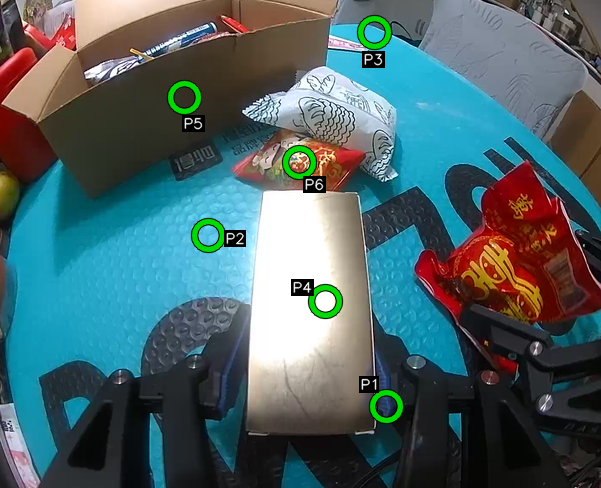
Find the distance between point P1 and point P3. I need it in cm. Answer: approx. 52.0 cm
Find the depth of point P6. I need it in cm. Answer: approx. 14.0 cm
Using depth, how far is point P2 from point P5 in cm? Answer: approx. 10.0 cm
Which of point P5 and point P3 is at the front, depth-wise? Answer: point P5
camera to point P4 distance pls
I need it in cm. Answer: approx. 9.6 cm
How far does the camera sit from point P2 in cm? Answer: approx. 14.7 cm
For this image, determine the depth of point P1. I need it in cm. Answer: approx. 6.5 cm
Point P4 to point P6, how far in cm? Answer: approx. 8.1 cm
